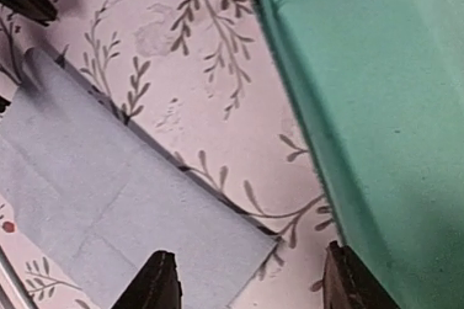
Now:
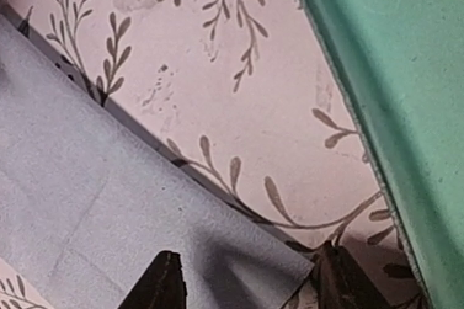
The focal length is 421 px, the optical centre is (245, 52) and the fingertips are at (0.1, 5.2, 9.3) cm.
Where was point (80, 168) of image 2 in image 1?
[106, 171]
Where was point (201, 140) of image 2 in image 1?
[199, 153]
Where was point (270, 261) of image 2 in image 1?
[246, 242]
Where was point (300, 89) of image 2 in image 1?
[271, 120]
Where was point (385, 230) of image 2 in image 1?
[328, 221]
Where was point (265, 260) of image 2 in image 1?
[242, 240]
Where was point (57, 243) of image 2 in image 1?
[83, 229]
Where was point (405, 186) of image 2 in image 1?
[340, 190]
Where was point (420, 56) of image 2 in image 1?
[356, 100]
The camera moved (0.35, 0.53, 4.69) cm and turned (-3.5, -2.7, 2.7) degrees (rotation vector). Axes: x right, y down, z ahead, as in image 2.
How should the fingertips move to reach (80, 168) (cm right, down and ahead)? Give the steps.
Same point in image 1: (106, 171)
Lens distortion: large, but it has little effect on this depth
Corrected for the turn = (106, 171) rotated by (3.5, 2.7, -2.7) degrees = (135, 148)
Disparity in x = 135 - 80 = 55 px
Pixels from centre = 135 - 245 = -110 px
Depth = (focal length · move right - pixels from centre · move ahead) / disparity = (421 · 0.35 - (-110) · 4.69) / 55 = (147.35 - (-515.9)) / 55 = 663.25 / 55 = 12.1 cm
Right of the camera ≈ -5.1 cm
Down from the camera ≈ 3.6 cm
Offset = (right, down, depth) - fingertips = (-5.1, 3.6, 12.1) - (0.1, 5.2, 9.3) = (-5.2, -1.6, 2.8) cm
Would closing now pinch that exact spot? no
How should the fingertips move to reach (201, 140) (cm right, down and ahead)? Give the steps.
Same point in image 1: (199, 153)
Lens distortion: small
Corrected for the turn = (199, 153) rotated by (3.5, 2.7, -2.7) degrees = (224, 127)
Disparity in x = 224 - 201 = 23 px
Pixels from centre = 224 - 245 = -21 px
Depth = (focal length · move right - pixels from centre · move ahead) / disparity = (421 · 0.35 - (-21) · 4.69) / 23 = (147.35 - (-98.49)) / 23 = 245.84 / 23 = 10.7 cm
Right of the camera = (x - centre x) · depth / focal length = (201 - 245) · 10.7 / 421 = -1.1 cm
Down from the camera = (y - centre y) · depth / focal length = (140 - 52) · 10.7 / 421 = 2.2 cm
Offset = (right, down, depth) - fingertips = (-1.1, 2.2, 10.7) - (0.1, 5.2, 9.3) = (-1.2, -3.0, 1.4) cm
Would closing now pinch that exact spot? no
